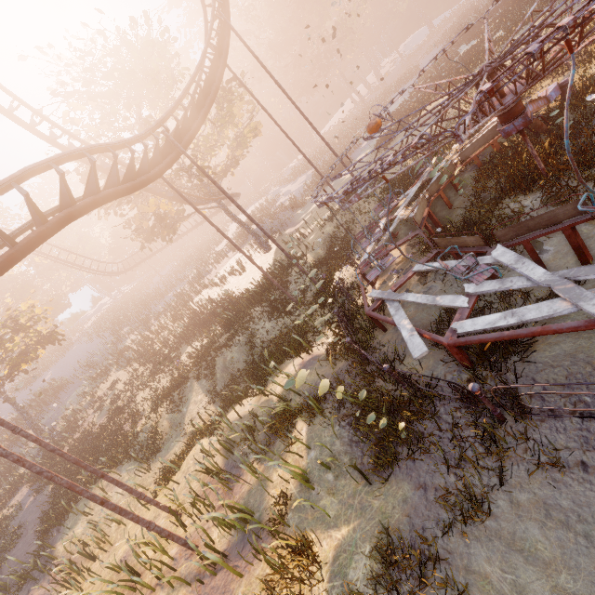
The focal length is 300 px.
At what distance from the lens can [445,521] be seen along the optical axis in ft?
14.6

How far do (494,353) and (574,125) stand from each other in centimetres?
752

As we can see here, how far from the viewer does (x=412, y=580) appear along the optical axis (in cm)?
439

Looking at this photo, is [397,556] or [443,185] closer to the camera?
[397,556]

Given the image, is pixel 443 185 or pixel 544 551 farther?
pixel 443 185

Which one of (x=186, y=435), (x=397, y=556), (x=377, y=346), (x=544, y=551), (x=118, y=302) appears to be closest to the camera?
(x=544, y=551)

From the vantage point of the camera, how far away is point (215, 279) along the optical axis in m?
32.7

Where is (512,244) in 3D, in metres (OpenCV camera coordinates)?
(4.61, -1.15, 6.38)

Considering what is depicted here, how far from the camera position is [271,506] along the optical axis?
300 inches

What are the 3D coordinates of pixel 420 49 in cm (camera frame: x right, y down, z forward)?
(2777, -5585, 6706)

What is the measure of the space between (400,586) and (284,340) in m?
10.3

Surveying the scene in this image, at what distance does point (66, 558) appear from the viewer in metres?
12.8

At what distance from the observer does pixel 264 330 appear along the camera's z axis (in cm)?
1592

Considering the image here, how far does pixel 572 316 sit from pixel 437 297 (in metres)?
2.36

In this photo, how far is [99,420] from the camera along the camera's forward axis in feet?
73.4

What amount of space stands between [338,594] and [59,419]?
108ft

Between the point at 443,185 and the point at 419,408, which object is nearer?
the point at 419,408

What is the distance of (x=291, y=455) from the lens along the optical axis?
27.4ft

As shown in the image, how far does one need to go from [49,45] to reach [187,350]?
2390 centimetres

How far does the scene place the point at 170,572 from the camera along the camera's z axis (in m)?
7.84

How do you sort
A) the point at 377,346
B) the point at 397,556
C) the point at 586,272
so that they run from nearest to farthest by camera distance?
the point at 397,556 → the point at 586,272 → the point at 377,346

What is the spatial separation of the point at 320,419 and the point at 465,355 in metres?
4.18

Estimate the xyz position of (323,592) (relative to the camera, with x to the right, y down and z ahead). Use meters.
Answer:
(0.44, 5.12, 5.16)
